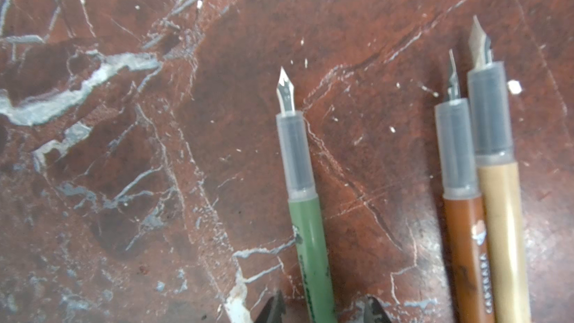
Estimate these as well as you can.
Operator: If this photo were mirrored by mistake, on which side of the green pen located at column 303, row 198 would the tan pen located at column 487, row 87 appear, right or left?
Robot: left
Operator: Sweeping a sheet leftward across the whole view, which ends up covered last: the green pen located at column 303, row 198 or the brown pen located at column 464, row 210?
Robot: the green pen
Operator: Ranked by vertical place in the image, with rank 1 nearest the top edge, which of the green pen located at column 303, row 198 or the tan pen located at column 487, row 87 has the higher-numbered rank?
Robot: the green pen
